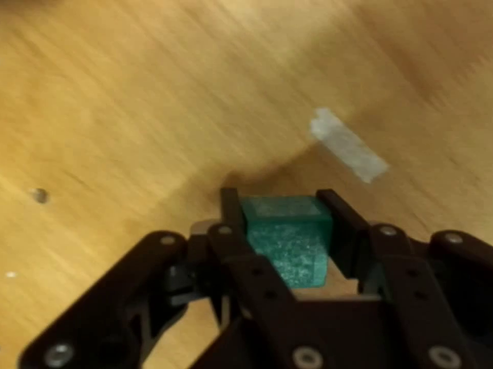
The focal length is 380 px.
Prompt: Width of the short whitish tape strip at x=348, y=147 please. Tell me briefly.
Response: roughly 1.3 cm

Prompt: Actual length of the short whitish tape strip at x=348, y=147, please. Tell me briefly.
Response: About 4.1 cm, I think.

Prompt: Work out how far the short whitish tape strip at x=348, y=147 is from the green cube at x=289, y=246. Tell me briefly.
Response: approx 6.1 cm

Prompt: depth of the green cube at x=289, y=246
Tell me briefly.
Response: Somewhere near 14.6 cm.

